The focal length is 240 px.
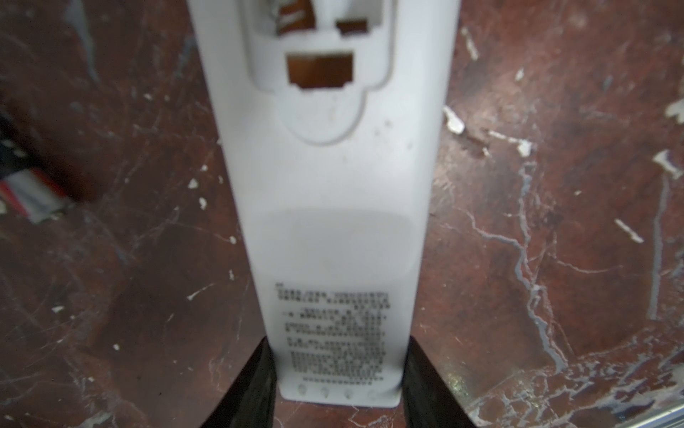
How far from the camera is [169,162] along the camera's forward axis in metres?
0.07

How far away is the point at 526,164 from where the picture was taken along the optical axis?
0.07 metres

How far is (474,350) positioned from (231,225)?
0.11m

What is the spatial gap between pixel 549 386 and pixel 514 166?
0.12 meters

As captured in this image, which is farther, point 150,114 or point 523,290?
point 523,290

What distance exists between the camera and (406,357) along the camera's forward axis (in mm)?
83

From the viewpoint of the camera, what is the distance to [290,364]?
0.265ft

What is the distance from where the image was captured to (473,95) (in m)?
0.06

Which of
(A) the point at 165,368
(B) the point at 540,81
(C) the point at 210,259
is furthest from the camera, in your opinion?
(A) the point at 165,368

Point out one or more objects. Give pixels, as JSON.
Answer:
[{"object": "remote", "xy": [333, 186]}]

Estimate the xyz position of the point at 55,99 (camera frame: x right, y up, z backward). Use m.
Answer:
(-0.075, 0.028, -0.063)

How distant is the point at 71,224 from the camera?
3.10 inches

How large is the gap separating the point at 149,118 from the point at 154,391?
12.7 cm

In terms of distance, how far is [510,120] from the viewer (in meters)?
0.07

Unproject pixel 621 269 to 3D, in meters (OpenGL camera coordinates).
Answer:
(0.103, -0.019, -0.088)

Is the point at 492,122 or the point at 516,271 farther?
the point at 516,271

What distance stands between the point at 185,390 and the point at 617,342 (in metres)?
0.20

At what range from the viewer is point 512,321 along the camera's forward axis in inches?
3.90
